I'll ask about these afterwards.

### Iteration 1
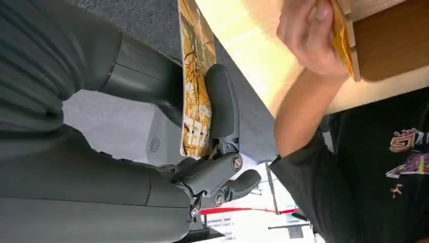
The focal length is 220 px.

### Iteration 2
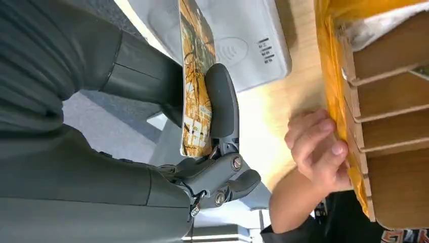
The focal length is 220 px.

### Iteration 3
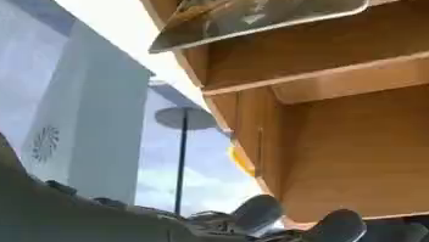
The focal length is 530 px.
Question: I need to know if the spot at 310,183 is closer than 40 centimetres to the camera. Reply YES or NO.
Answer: YES

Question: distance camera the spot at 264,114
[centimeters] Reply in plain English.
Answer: Its depth is about 26.9 centimetres.

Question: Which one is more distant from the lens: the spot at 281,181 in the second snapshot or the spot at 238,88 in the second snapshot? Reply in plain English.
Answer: The spot at 281,181 in the second snapshot, I'd say.

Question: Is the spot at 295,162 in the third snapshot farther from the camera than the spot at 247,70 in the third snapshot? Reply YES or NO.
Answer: YES

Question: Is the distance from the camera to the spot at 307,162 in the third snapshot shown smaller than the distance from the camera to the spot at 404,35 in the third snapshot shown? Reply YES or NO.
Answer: NO

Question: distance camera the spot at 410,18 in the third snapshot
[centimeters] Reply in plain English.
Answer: 18.9 centimetres.

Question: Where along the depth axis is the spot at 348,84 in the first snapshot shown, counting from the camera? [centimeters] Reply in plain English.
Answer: It's roughly 44.8 centimetres from the lens.

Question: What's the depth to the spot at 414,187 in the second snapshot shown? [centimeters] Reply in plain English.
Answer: The depth is 20.9 centimetres.

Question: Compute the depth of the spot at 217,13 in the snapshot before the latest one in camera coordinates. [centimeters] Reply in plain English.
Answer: That's 16.3 centimetres.

